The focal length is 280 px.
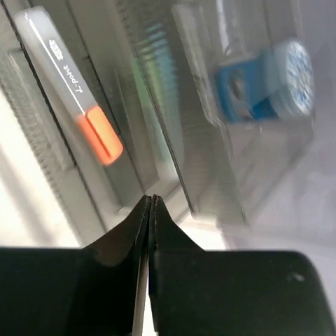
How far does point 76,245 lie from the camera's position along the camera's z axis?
27.4cm

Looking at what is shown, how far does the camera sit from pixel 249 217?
20.2cm

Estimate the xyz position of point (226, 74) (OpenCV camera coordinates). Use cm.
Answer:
(5.3, -8.6, 25.3)

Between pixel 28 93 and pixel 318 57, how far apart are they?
0.890ft

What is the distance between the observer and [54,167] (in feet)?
0.564

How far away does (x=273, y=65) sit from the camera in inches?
9.01

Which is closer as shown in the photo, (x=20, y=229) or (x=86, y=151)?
(x=20, y=229)

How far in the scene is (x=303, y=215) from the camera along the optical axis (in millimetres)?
392

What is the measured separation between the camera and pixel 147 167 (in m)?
0.310

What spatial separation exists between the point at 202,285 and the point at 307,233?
434mm

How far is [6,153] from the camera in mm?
227

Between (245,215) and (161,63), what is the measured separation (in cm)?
12.2

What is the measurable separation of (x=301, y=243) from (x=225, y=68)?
1.009 ft

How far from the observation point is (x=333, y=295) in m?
0.444

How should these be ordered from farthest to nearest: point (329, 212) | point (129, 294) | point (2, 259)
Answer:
point (329, 212)
point (129, 294)
point (2, 259)

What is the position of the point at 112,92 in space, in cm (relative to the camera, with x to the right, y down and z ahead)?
(-5.6, -7.6, 27.6)

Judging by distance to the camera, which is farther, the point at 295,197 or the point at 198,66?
the point at 295,197
